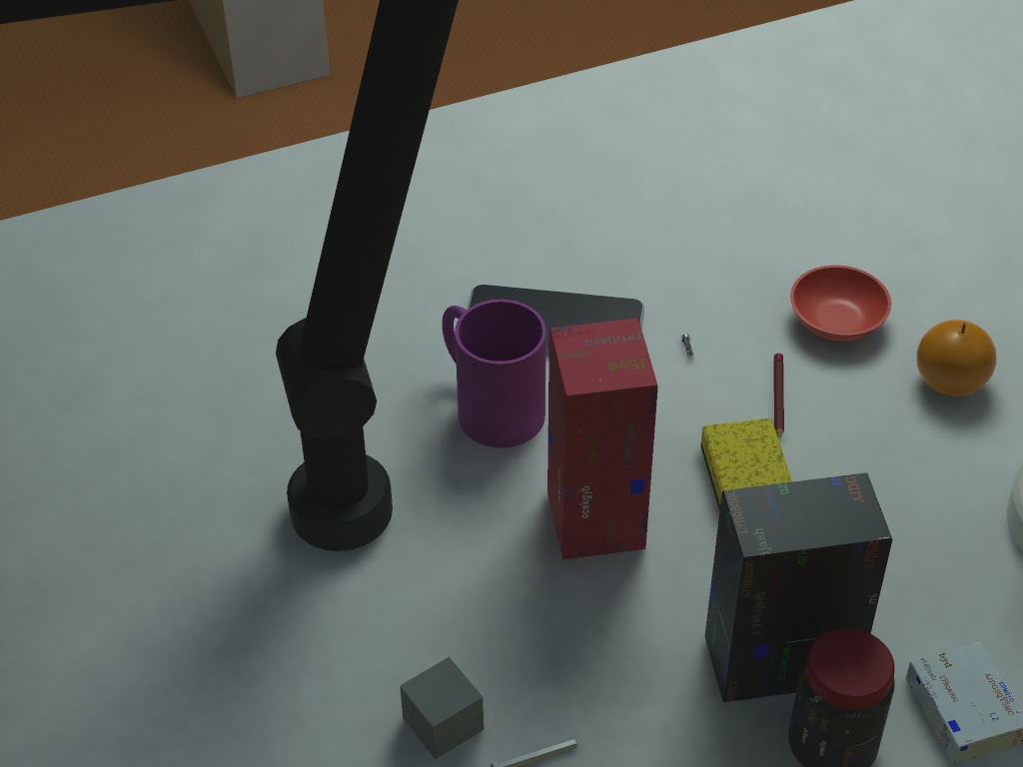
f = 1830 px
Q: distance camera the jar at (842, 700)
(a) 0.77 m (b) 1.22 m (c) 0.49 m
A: (b) 1.22 m
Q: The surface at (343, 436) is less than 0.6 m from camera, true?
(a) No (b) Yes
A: (a) No
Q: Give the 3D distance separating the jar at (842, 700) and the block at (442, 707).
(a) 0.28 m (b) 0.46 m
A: (a) 0.28 m
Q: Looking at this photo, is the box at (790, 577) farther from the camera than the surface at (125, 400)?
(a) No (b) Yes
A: (a) No
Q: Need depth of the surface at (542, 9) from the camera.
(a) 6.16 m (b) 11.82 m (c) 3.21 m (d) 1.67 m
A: (c) 3.21 m
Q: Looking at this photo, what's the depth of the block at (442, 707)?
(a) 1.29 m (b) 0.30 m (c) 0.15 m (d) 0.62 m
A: (a) 1.29 m
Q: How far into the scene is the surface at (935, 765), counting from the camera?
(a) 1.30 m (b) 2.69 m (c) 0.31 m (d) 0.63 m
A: (a) 1.30 m
